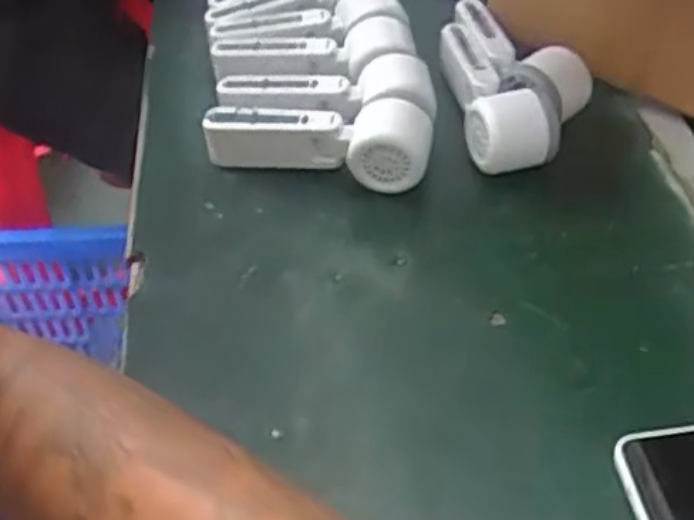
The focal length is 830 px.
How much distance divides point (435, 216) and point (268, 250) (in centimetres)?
12.3

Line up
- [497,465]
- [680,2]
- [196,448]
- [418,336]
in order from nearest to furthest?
[196,448], [497,465], [418,336], [680,2]

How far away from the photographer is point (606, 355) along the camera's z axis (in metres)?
0.518

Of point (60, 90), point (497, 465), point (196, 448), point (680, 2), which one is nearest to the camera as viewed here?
point (196, 448)

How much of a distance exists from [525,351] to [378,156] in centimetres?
17.4

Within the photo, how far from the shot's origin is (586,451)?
476 mm

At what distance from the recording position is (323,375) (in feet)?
1.675

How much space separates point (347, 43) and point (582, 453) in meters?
0.388

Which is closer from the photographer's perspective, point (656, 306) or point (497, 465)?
point (497, 465)

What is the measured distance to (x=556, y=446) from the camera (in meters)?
0.479

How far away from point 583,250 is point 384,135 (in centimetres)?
16.0

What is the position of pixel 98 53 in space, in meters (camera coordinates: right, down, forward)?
(-0.300, -0.250, 1.003)

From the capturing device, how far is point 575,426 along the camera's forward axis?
0.485 m

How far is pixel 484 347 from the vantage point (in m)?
0.529

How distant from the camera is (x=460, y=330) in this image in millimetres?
538

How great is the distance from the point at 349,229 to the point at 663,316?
0.722ft

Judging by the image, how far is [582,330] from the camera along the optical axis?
533 mm

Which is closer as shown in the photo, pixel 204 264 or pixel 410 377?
pixel 410 377

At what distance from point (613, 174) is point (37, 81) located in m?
0.707

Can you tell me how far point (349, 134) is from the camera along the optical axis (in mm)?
613

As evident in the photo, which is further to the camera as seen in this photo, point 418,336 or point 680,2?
point 680,2

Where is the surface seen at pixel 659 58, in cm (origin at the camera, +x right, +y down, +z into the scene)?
(31.1, -20.0, 83.0)

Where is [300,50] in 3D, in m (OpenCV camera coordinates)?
(-0.039, -0.176, 0.698)
